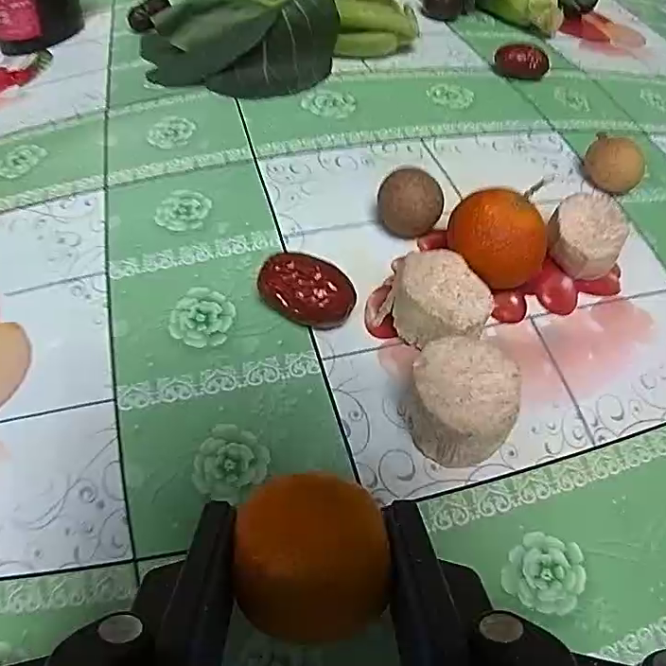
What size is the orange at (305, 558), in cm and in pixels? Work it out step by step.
Actual span ≈ 2.8 cm
Edge pixels: (234, 558), (388, 558)
Span in the image = 388 - 234 = 154 px
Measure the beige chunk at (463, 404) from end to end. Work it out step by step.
Actual span ≈ 3.3 cm
Edge pixels: (450, 467), (477, 339)
Span in the image = sqrt((477 - 450)^2 + (467 - 339)^2) = 131 px
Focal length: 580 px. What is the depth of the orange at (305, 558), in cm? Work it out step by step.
Distance = focal length * actual span / span in the image = 580 * 2.8 / 154 = 10.5 cm
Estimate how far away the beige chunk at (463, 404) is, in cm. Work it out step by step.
Distance = focal length * actual span / span in the image = 580 * 3.3 / 131 = 14.6 cm
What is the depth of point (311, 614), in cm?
9.6
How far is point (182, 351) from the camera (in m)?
0.165
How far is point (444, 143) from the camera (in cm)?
22.1
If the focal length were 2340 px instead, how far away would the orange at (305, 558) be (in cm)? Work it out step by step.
Distance = focal length * actual span / span in the image = 2340 * 2.8 / 154 = 42.5 cm
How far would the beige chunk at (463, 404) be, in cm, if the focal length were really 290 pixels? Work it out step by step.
Distance = focal length * actual span / span in the image = 290 * 3.3 / 131 = 7.3 cm
